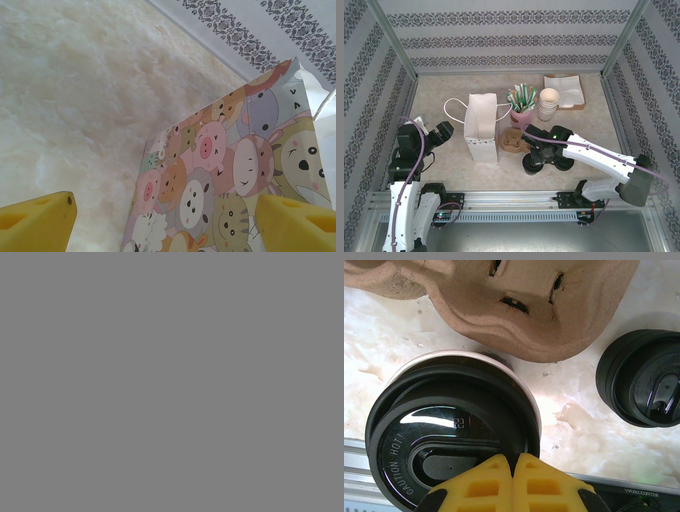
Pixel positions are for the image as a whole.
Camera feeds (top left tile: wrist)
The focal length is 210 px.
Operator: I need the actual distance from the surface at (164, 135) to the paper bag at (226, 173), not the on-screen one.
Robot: It comes to 16 centimeters.
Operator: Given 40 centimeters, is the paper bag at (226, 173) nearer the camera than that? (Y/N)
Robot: Y.
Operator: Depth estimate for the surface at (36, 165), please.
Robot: The depth is 27 centimeters.
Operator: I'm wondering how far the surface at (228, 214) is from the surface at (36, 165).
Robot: About 24 centimeters, straight-line.
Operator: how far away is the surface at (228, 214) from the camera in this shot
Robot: Estimated at 18 centimeters.
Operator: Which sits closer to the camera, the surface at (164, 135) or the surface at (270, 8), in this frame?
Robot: Going with the surface at (164, 135).
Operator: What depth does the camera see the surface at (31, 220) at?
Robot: Its depth is about 7 centimeters.
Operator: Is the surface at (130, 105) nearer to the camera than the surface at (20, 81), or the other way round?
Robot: Pretty sure it's the surface at (20, 81).
